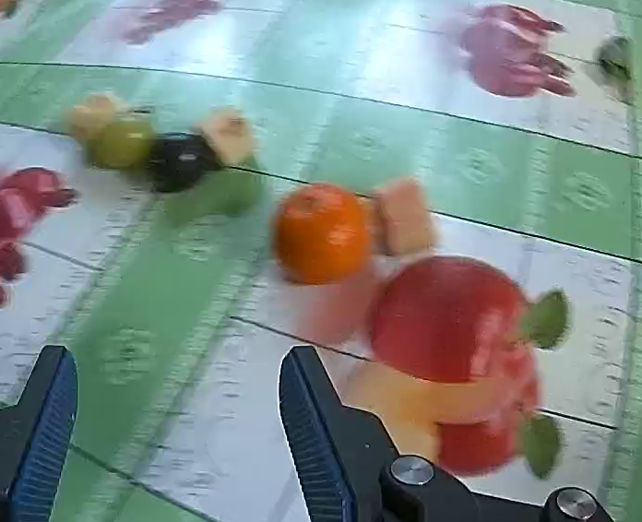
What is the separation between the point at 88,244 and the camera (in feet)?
0.756

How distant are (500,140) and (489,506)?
0.646 ft

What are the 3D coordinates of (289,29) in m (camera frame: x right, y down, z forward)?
(-0.014, -0.134, 0.312)

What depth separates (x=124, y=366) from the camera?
0.195m

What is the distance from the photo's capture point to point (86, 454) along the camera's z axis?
17.5 cm

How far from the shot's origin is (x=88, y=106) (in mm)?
246

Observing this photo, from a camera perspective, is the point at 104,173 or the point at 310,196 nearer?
the point at 310,196

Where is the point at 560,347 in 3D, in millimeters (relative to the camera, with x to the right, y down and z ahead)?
(86, 31, 188)

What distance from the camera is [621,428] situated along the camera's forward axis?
0.168 metres

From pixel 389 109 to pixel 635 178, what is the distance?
0.401 feet

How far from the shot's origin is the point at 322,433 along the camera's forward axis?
0.093 meters

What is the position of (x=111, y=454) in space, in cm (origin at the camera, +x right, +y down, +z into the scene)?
(-6.8, 6.7, 17.5)

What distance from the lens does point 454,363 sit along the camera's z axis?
189mm

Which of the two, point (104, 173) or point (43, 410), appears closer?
point (43, 410)

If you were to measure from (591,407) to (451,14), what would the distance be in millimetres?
234

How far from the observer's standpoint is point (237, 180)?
0.246 m

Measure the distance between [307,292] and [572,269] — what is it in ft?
0.340

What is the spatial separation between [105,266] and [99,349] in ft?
0.130

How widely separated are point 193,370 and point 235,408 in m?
0.022

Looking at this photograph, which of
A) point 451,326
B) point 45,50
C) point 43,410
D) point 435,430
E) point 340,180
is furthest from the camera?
point 45,50

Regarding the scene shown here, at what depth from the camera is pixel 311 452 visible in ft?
0.314

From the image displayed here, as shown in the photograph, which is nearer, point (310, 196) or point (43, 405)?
point (43, 405)

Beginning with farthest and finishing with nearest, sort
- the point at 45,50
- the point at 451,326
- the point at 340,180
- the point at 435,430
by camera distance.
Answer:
the point at 45,50 > the point at 340,180 > the point at 451,326 > the point at 435,430
